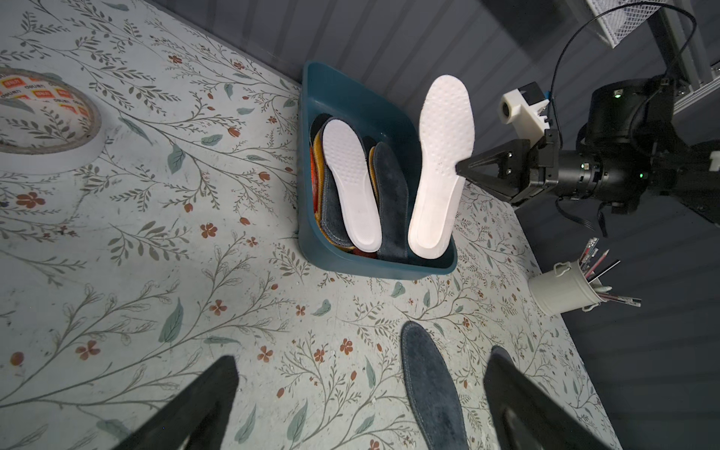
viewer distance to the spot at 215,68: 38.4 centimeters.
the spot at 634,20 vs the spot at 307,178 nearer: The spot at 307,178.
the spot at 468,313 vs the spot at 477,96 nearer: The spot at 468,313.
